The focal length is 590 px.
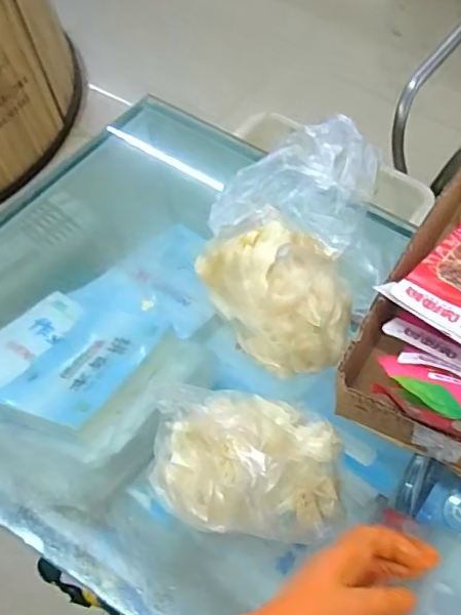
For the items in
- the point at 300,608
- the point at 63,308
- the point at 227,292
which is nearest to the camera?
the point at 300,608

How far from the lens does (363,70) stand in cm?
259.3

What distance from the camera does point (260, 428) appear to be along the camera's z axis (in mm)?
502

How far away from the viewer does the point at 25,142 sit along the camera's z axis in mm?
2027

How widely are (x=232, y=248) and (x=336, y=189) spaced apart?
16.4 centimetres

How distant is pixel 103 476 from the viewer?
65.4 centimetres

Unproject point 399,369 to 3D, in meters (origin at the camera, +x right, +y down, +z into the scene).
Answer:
(0.144, 0.053, 0.478)

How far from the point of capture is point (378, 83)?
2.547 m

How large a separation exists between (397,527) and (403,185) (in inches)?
27.43

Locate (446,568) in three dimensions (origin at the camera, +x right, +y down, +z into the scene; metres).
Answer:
(0.223, 0.271, 0.554)

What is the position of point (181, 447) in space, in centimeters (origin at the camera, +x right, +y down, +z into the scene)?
(-4.2, 13.0, 54.5)

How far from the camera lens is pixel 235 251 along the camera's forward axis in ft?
2.152

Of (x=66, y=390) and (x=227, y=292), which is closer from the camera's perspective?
(x=227, y=292)

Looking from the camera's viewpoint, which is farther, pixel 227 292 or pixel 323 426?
pixel 227 292

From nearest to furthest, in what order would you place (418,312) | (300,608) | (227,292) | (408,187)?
(300,608) < (418,312) < (227,292) < (408,187)

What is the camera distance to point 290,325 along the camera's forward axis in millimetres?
600

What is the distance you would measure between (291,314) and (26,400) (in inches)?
13.04

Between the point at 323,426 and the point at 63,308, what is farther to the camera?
the point at 63,308

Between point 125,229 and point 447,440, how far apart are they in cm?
81.1

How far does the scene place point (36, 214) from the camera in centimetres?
118.9

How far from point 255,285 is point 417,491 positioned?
30.3cm

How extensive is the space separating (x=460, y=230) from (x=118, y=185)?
71.2 centimetres

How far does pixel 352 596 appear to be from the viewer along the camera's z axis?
1.194 feet
